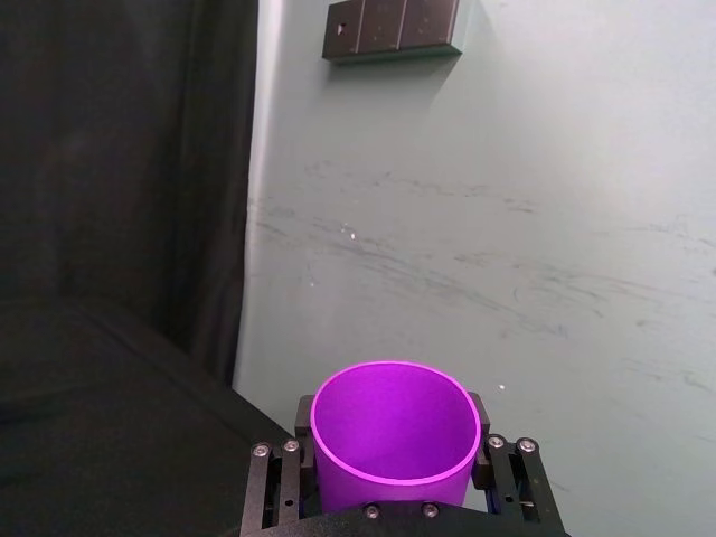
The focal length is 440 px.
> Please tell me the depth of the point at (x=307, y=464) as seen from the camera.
Approximately 13cm.
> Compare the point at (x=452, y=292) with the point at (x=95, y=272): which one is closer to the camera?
It looks like the point at (x=452, y=292) is nearer.
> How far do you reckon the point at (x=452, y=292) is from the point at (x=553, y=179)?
It comes to 21cm.
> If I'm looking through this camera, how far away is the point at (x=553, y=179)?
About 55cm.
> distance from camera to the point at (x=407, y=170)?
Roughly 70cm from the viewpoint.
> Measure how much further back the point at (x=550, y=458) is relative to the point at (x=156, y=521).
I'd say 23cm.
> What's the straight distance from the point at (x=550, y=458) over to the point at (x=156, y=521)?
It's about 47cm.
